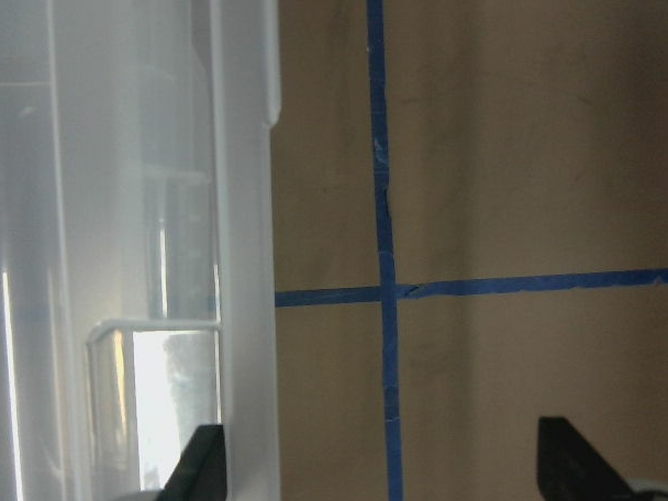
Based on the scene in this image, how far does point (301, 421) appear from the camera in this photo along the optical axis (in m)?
0.337

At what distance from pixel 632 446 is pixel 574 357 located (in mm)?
76

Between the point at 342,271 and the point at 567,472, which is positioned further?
the point at 342,271

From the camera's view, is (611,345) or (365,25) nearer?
(365,25)

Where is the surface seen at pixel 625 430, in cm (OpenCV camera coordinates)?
(19.6, 12.1, 34.0)

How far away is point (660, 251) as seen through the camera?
12.91 inches

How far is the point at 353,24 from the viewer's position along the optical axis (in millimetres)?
313

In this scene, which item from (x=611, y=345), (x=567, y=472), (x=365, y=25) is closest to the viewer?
(x=567, y=472)

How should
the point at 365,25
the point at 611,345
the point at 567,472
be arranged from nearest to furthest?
1. the point at 567,472
2. the point at 365,25
3. the point at 611,345

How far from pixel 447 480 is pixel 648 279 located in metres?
0.188

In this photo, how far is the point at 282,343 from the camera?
332mm

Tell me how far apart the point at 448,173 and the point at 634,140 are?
12.0 centimetres

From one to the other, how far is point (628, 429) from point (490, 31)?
0.277 metres

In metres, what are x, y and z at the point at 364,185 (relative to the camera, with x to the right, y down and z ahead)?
(0.019, -0.041, 0.323)

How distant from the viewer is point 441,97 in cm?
31.8

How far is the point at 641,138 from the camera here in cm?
32.1

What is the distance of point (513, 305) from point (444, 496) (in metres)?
0.137

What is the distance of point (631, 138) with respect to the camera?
0.321 m

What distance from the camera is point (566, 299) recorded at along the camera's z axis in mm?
331

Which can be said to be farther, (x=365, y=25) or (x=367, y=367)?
(x=367, y=367)

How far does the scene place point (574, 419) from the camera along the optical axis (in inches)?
13.35

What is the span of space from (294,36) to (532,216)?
18.7cm

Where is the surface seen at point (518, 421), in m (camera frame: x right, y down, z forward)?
(0.122, 0.114, 0.339)
